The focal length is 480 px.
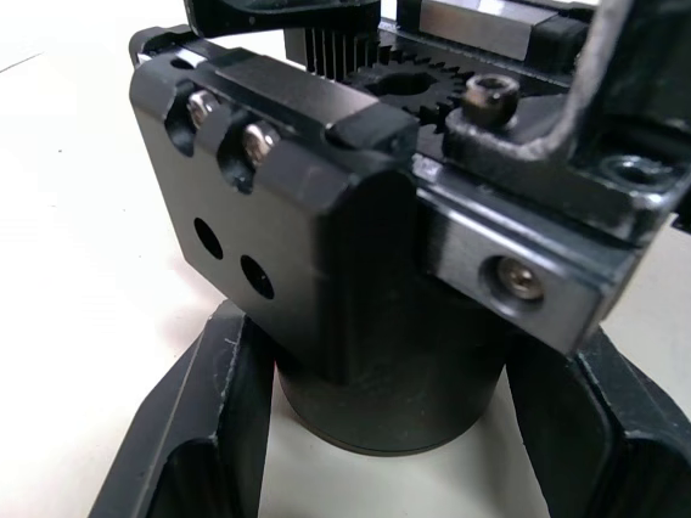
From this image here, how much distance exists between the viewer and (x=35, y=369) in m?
0.103

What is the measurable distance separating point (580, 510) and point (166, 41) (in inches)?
3.48

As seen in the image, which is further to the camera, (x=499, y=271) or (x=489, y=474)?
(x=489, y=474)

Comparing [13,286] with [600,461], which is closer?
[600,461]

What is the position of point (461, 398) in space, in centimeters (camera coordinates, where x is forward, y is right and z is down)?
(7.6, 1.9, 2.2)

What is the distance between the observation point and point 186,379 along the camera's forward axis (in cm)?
6.4

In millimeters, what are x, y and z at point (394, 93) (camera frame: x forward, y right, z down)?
(64, 7, -22)

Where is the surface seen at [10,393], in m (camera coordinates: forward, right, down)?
(0.099, -0.070, 0.028)

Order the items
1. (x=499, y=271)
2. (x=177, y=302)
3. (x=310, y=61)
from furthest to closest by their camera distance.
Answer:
(x=177, y=302)
(x=310, y=61)
(x=499, y=271)

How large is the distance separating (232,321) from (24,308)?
0.074 meters

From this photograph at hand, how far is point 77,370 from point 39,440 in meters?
0.016

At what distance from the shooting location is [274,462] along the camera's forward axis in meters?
0.088

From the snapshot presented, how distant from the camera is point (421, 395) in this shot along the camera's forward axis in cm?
7.3

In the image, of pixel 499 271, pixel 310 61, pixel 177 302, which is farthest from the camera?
pixel 177 302

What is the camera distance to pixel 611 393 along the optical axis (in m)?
0.060

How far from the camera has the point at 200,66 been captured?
0.062 metres

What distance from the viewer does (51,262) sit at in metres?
0.126

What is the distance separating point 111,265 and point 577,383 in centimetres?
11.2

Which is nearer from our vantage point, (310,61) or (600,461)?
(600,461)

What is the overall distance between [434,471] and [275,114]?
69 millimetres

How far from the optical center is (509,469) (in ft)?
0.285

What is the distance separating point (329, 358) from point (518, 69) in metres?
0.048

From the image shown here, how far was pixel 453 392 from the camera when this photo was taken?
75 mm
